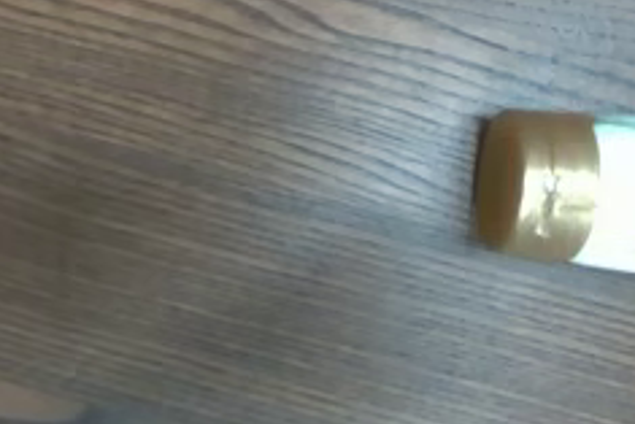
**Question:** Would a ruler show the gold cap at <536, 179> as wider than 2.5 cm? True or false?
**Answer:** True.

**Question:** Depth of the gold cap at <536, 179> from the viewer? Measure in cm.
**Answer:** Close to 27.8 cm.

